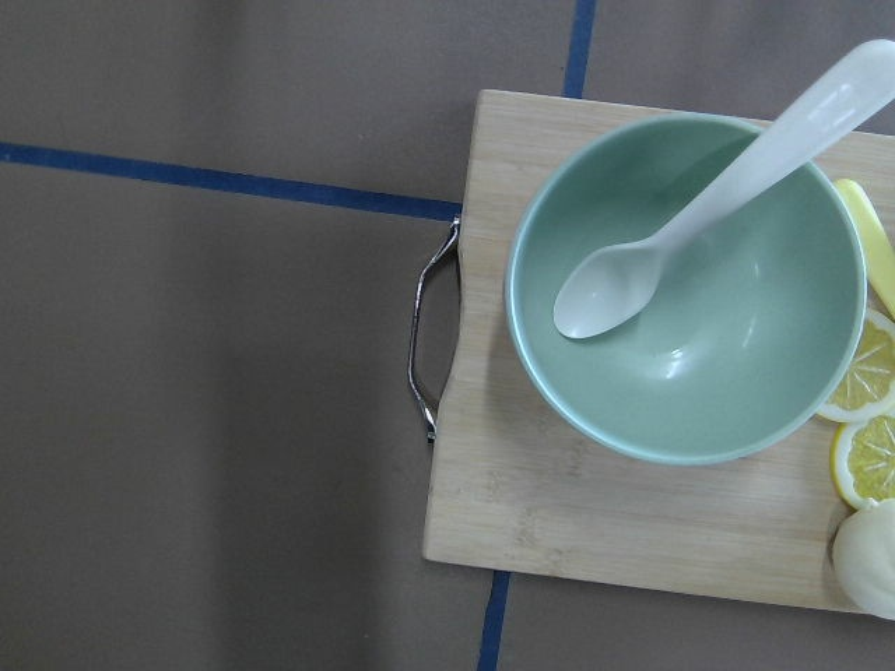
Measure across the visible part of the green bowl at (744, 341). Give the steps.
True size ≈ 13.5 cm
Opposite edges: (538, 194), (832, 387)
Size in pixels = sqrt((832 - 538)^2 + (387 - 194)^2) = 352 px
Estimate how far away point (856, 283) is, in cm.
24.7
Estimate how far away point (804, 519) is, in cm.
32.6
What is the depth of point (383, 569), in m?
0.35
